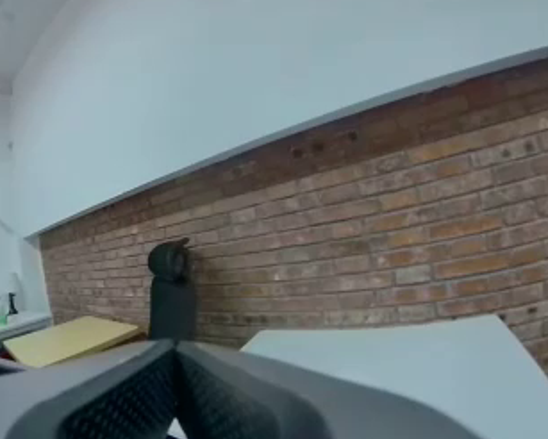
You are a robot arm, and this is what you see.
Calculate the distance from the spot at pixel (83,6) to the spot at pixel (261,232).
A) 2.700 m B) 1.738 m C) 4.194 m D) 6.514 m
B)
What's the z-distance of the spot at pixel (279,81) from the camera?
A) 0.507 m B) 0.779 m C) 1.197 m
B)
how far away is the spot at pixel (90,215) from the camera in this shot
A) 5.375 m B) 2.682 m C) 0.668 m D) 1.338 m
D)
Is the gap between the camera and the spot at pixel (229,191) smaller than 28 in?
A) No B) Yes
A)
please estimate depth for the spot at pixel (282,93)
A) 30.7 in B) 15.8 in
A)
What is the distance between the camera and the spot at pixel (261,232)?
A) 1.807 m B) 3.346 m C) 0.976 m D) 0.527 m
C)
